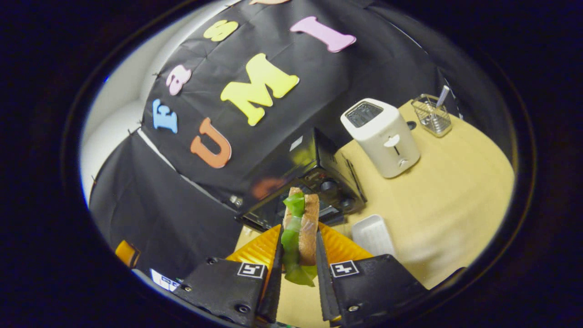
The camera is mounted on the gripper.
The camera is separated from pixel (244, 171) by 89.6 centimeters.
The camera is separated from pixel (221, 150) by 83.3 centimeters.
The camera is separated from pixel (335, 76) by 48.9 centimeters.
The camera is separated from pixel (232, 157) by 85.0 centimeters.
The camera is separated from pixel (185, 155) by 92.6 centimeters.
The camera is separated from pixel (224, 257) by 84.9 centimeters.
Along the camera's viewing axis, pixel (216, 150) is 83.8 centimeters out.
